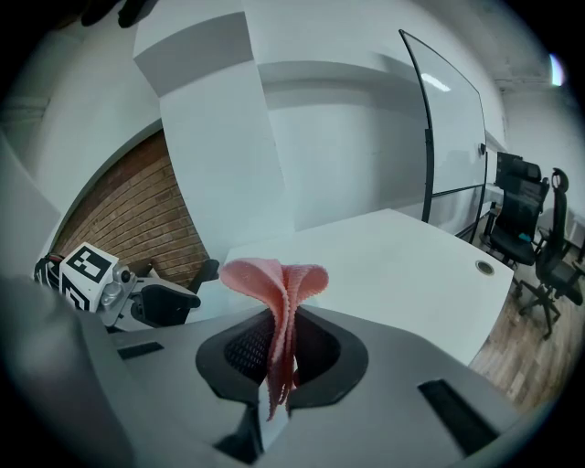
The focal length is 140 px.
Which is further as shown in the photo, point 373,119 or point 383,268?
point 373,119

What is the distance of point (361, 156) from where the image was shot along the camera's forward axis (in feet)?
2.227

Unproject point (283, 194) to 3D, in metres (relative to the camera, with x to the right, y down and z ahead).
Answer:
(-0.035, -0.157, 0.521)

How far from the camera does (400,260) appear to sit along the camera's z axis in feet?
1.010

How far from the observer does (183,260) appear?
2.489 ft

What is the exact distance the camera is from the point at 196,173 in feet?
1.424

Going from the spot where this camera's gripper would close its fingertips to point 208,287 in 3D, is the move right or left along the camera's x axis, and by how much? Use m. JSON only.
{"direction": "left", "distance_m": 0.182}

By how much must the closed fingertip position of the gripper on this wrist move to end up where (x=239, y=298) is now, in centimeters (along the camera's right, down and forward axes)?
(-9.2, 6.7, 13.0)

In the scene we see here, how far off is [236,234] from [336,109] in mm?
804

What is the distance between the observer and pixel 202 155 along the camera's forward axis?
0.413 meters

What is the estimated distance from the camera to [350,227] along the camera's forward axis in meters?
0.536

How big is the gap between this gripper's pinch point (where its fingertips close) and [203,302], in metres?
0.231

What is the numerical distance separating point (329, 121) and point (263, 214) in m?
0.589

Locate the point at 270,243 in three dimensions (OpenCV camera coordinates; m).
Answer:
(-0.091, 0.035, 0.545)

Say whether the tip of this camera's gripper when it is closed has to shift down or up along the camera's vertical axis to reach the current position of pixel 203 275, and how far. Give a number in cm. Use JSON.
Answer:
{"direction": "down", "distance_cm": 9.9}

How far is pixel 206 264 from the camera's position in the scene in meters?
0.512

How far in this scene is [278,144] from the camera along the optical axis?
0.598 metres

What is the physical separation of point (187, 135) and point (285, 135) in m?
0.428

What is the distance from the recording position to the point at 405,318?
0.598 feet

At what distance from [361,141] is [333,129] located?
183 mm

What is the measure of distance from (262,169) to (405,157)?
952 mm

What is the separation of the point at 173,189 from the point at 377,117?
4.008 feet

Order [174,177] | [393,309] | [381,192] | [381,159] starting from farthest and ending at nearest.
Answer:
[381,192], [381,159], [174,177], [393,309]

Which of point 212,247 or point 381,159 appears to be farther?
point 381,159

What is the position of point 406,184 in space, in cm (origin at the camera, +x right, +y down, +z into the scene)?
(81.6, -36.5, 79.4)

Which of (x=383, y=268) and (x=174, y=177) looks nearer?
(x=383, y=268)

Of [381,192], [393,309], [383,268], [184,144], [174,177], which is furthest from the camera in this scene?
[381,192]
